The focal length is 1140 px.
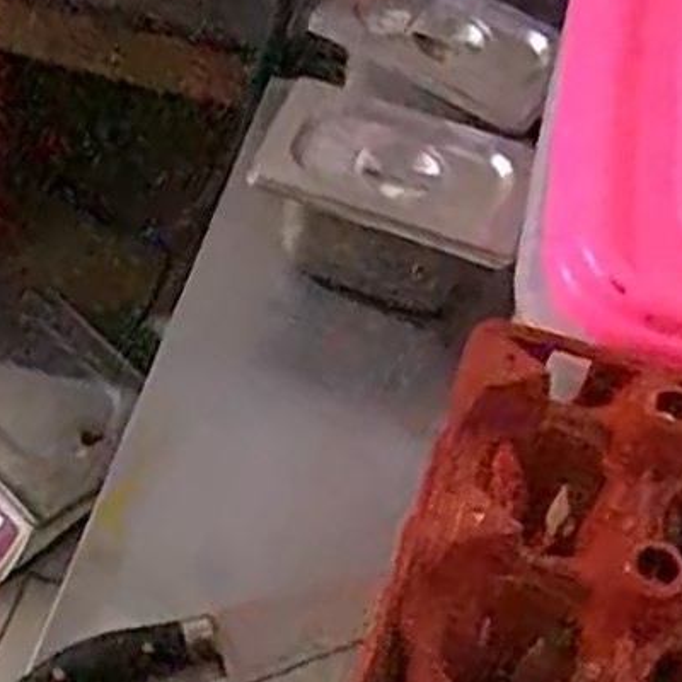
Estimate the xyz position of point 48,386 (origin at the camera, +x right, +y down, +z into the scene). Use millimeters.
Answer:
(-342, 53, 1320)

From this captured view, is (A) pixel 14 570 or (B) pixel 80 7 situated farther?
(A) pixel 14 570

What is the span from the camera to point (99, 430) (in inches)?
50.06

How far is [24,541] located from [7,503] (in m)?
0.049

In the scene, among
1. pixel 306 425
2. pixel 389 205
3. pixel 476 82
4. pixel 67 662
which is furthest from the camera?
pixel 306 425

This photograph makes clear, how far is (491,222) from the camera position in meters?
0.758

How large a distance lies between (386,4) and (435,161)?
0.155 m

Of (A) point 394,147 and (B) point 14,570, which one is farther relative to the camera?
(B) point 14,570

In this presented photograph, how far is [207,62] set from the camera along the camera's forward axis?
96.7 cm

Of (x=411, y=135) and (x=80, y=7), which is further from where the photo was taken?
(x=80, y=7)

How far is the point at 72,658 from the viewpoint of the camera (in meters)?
0.610

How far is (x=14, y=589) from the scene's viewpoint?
122.1cm

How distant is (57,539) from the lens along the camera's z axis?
1.230m

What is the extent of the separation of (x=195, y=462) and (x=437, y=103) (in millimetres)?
383

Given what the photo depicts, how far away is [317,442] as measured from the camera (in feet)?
3.088

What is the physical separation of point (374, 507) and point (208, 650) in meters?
0.310

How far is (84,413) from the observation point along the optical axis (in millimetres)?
1286

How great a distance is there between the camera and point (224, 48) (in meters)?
0.951

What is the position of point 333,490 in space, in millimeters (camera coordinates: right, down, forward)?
(-7, 125, 944)

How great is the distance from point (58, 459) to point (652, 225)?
70.0 cm

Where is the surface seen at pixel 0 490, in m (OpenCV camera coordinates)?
(-0.384, 0.168, 1.261)

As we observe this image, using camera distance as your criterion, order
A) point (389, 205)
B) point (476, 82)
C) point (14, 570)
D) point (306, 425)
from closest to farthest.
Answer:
point (389, 205), point (476, 82), point (306, 425), point (14, 570)

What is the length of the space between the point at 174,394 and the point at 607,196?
396 millimetres
